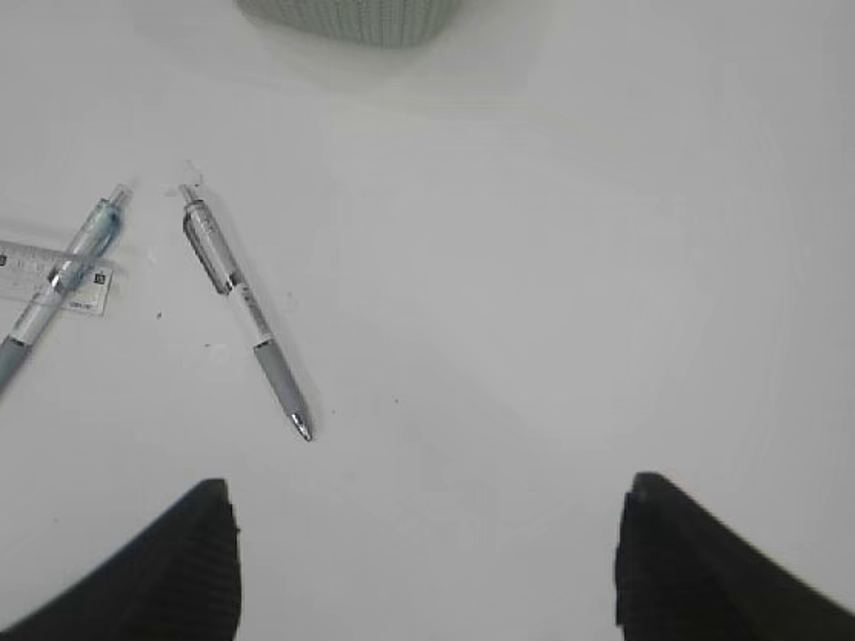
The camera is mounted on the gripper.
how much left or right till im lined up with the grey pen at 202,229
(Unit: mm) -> 110 to the left
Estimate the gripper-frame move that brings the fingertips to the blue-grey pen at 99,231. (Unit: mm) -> 163 to the left, then 38 down, then 287 forward
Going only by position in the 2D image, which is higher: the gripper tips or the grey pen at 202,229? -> the grey pen at 202,229
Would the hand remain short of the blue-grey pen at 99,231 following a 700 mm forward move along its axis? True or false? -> false
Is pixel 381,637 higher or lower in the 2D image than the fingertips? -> lower
